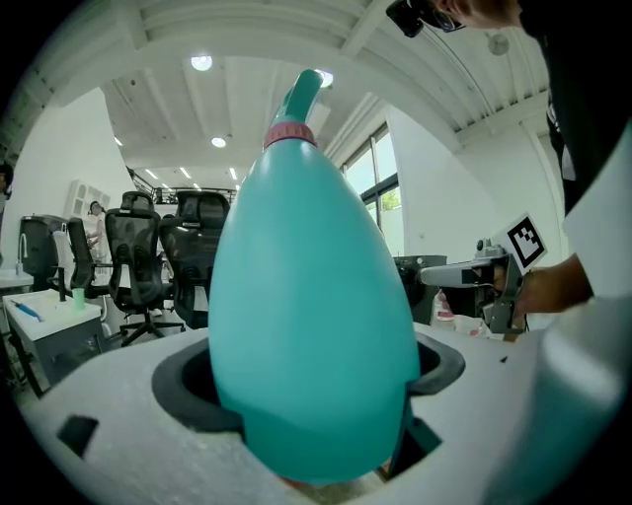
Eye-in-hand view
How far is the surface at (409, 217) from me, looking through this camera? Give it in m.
2.45m
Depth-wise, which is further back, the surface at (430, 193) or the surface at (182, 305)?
the surface at (430, 193)
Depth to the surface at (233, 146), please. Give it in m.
4.54m
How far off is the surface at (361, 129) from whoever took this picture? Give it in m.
3.51m
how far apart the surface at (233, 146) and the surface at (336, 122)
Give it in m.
3.85m
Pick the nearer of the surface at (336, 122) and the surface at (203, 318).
the surface at (203, 318)
